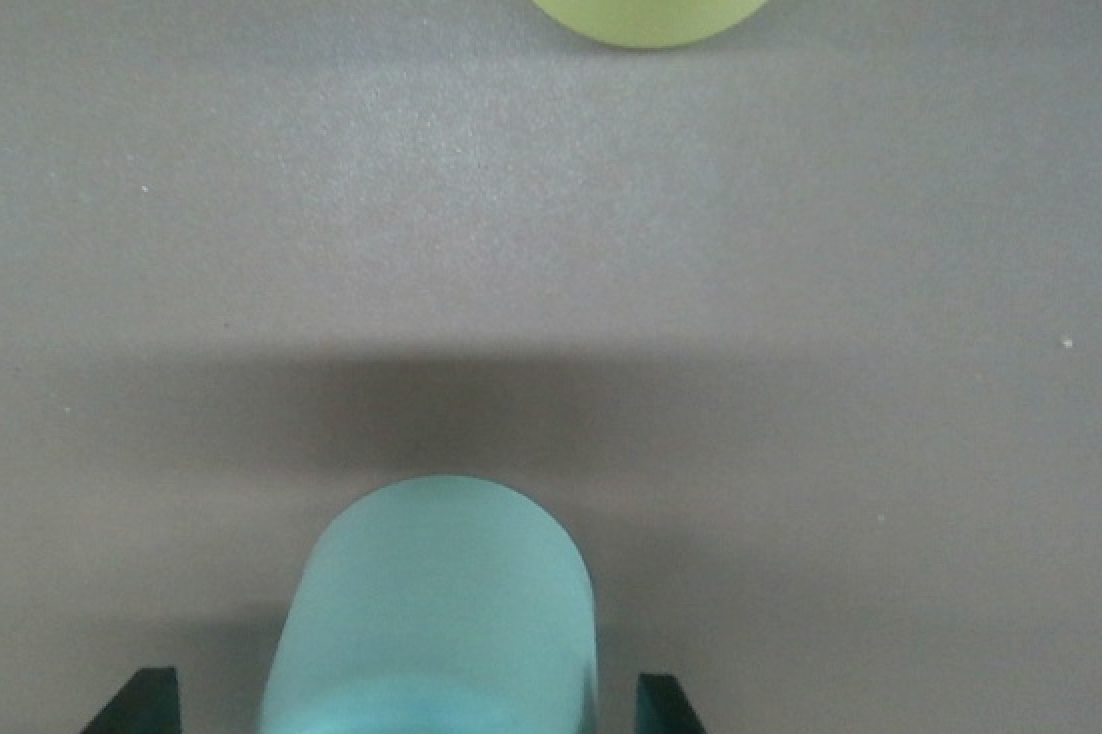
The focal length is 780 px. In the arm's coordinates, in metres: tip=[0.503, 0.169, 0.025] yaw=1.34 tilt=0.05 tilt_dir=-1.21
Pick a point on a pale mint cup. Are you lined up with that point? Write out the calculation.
Pale mint cup: pixel (433, 669)
Spot straight below the gripper: (416, 692)
Error right in the image ≈ 0.007 m
Error up in the image ≈ 0.027 m
Image right, in the arm's axes = (cos(yaw), sin(yaw)) = (cos(1.34), sin(1.34)) = (0.229, 0.973)
Image up, in the arm's axes = (-sin(yaw), cos(yaw)) = (-0.973, 0.229)
Move = error right · image right + error up · image up = 0.007 · (0.229, 0.973) + 0.027 · (-0.973, 0.229) = (-0.025, 0.013) m
Goal = tip + move = (0.503, 0.169) + (-0.025, 0.013) = (0.478, 0.182) m
Distance to move = √((-0.025)² + 0.013²) = 0.028 m
Lined up (within 0.02 m)? 0.028 ≥ 0.02, so no
